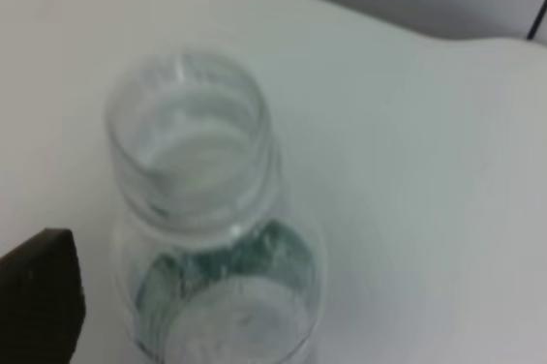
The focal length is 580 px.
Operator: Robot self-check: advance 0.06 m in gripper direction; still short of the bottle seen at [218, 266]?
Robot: yes
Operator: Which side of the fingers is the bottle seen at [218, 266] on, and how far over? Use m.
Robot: left: 0.044
